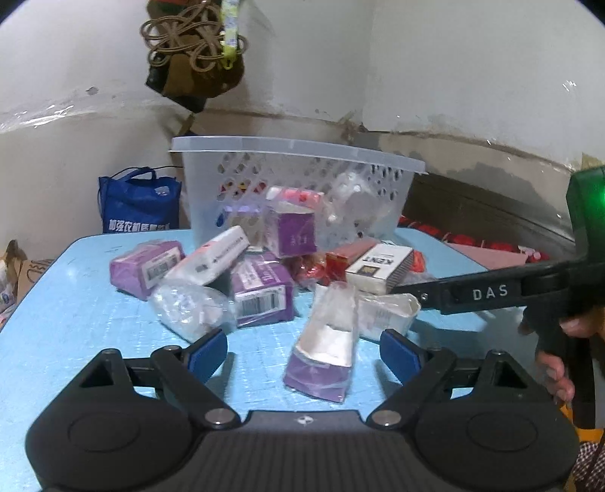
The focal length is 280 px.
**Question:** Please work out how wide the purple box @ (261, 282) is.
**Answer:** 4.3 cm

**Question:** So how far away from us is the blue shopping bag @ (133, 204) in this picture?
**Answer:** 68.7 cm

